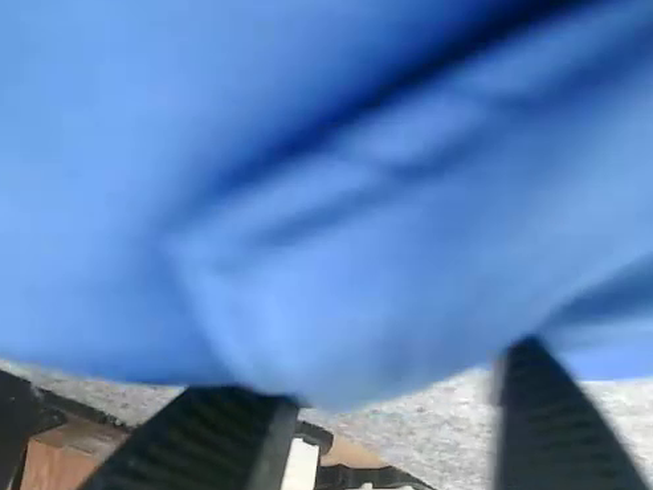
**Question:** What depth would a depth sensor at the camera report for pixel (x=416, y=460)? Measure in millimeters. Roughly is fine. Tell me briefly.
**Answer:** Somewhere near 209 millimeters.

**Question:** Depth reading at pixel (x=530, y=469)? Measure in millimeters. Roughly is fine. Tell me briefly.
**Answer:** Estimated at 85 millimeters.

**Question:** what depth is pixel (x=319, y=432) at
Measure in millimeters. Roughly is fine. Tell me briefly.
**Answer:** Its depth is about 203 millimeters.

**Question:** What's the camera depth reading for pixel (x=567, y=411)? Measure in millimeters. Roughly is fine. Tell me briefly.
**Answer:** Maybe 97 millimeters.

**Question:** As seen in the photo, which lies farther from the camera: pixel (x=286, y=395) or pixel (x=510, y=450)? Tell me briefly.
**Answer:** Pixel (x=286, y=395) is more distant.

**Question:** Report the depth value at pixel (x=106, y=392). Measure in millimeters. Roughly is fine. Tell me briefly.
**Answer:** I'd say 196 millimeters.

